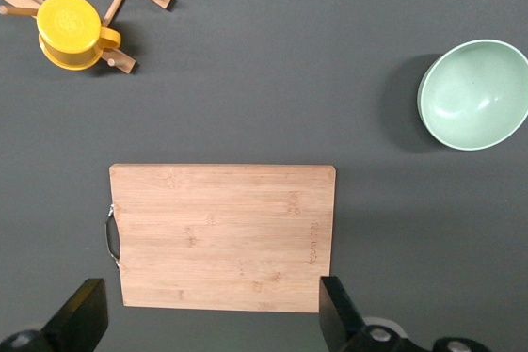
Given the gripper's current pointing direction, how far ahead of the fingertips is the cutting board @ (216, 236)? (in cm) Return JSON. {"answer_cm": 38}
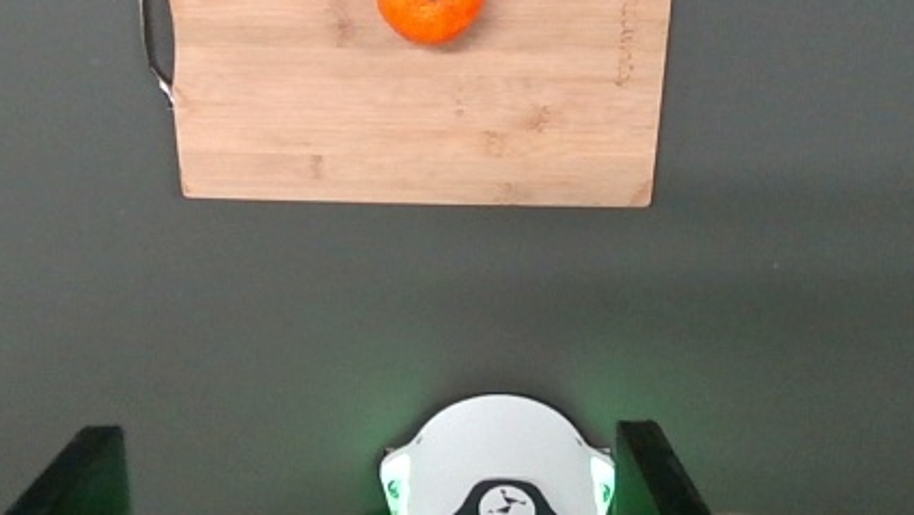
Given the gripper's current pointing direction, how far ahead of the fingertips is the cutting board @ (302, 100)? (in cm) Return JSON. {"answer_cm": 41}
